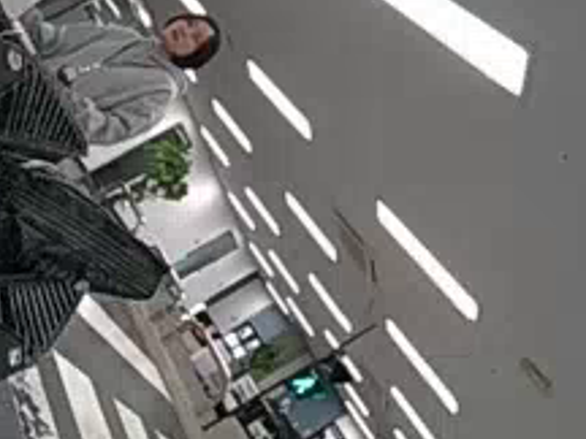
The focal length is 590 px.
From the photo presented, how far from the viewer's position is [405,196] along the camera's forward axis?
4.72 meters

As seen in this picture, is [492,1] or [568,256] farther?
[568,256]

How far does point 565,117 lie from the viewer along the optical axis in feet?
8.85

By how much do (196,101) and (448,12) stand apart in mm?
5981

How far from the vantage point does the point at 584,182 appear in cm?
281.9

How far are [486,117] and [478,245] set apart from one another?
1149mm

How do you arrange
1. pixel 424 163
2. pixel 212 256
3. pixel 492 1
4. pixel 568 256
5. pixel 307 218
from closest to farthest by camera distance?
pixel 492 1, pixel 568 256, pixel 424 163, pixel 307 218, pixel 212 256

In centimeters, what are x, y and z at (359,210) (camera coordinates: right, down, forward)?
(64.1, -9.7, 579.3)

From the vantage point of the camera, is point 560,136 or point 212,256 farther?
point 212,256

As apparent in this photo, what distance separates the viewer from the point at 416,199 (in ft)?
15.05

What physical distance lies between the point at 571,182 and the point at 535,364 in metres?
1.85

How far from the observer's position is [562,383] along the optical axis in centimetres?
404.2

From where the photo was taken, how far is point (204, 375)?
7.95 meters

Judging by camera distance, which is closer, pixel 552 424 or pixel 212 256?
pixel 552 424

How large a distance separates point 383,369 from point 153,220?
376.6 cm

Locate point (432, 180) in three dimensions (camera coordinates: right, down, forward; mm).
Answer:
(974, -279, 4165)

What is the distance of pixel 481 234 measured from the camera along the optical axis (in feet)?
12.94

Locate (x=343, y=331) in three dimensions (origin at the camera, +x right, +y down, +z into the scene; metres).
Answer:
(0.675, 1.535, 8.138)

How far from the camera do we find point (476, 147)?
136.53 inches

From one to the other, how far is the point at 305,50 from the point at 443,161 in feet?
5.69

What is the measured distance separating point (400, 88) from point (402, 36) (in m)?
0.40

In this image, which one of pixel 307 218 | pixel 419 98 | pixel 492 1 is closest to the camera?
pixel 492 1

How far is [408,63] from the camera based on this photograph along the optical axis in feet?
12.04
